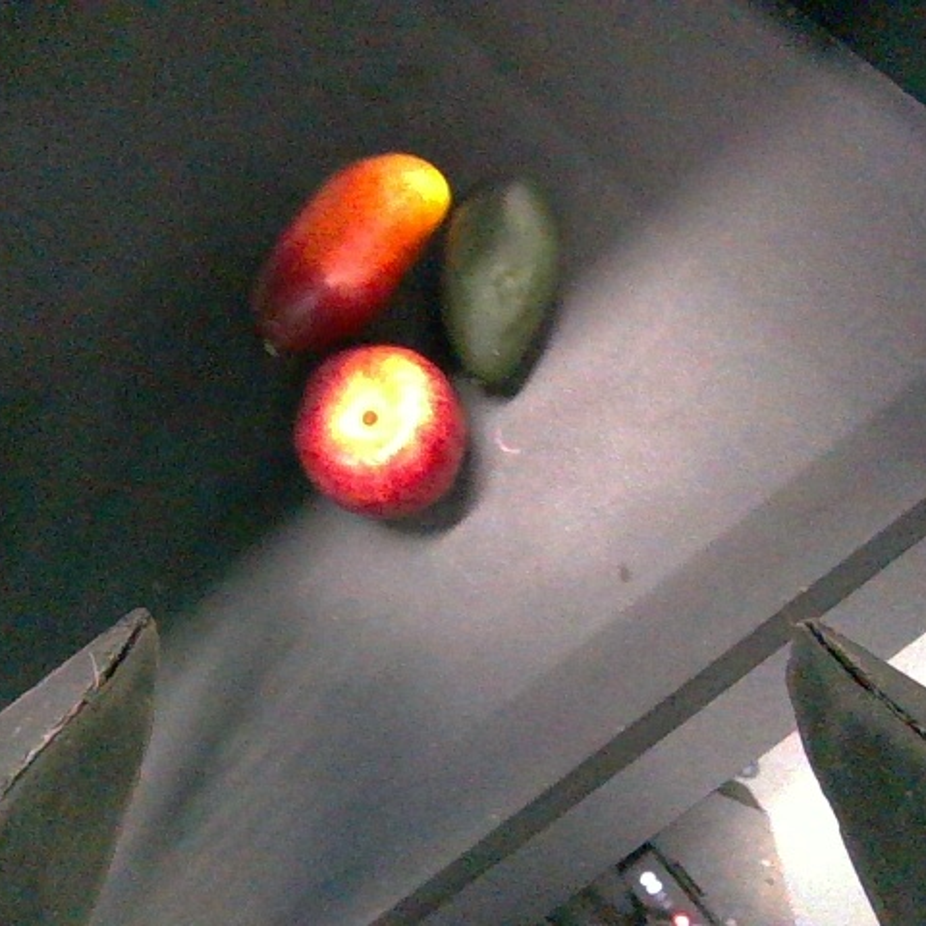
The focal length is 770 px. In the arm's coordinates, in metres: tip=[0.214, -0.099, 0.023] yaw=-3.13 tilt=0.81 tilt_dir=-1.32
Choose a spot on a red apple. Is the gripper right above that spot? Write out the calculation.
Red apple: at (382, 431)
Where the gripper would land: (559, 665)
Error right in the image ~ -0.069 m
Error up in the image ~ 0.095 m
Image right, in the arm's axes = (cos(yaw), sin(yaw)) = (cos(-3.13), sin(-3.13)) = (-1.000, -0.012)
Image up, in the arm's axes = (-sin(yaw), cos(yaw)) = (0.012, -1.000)
Move = error right * image right + error up * image up = -0.069 * (-1.000, -0.012) + 0.095 * (0.012, -1.000) = (0.070, -0.094) m
New position = tip + move = (0.214, -0.099) + (0.070, -0.094) = (0.284, -0.193) m
Length of the move = sqrt(0.070**2 + (-0.094)**2) = 0.117 m
Lined up (within 0.02 m)? 0.117 >= 0.02, so no
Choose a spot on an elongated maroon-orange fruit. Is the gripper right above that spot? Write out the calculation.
Elongated maroon-orange fruit: at (346, 249)
Where the gripper would land: (559, 665)
Error right in the image ~ -0.094 m
Error up in the image ~ 0.193 m
Image right, in the arm's axes = (cos(yaw), sin(yaw)) = (cos(-3.13), sin(-3.13)) = (-1.000, -0.012)
Image up, in the arm's axes = (-sin(yaw), cos(yaw)) = (0.012, -1.000)
Move = error right * image right + error up * image up = -0.094 * (-1.000, -0.012) + 0.193 * (0.012, -1.000) = (0.096, -0.192) m
New position = tip + move = (0.214, -0.099) + (0.096, -0.192) = (0.310, -0.291) m
Length of the move = sqrt(0.096**2 + (-0.192)**2) = 0.215 m
Lined up (within 0.02 m)? 0.215 >= 0.02, so no
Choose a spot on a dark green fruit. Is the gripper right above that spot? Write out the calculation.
Dark green fruit: at (498, 278)
Where the gripper would land: (559, 665)
Error right in the image ~ -0.021 m
Error up in the image ~ 0.173 m
Image right, in the arm's axes = (cos(yaw), sin(yaw)) = (cos(-3.13), sin(-3.13)) = (-1.000, -0.012)
Image up, in the arm's axes = (-sin(yaw), cos(yaw)) = (0.012, -1.000)
Move = error right * image right + error up * image up = -0.021 * (-1.000, -0.012) + 0.173 * (0.012, -1.000) = (0.023, -0.173) m
New position = tip + move = (0.214, -0.099) + (0.023, -0.173) = (0.237, -0.272) m
Length of the move = sqrt(0.023**2 + (-0.173)**2) = 0.175 m
Lined up (within 0.02 m)? 0.175 >= 0.02, so no
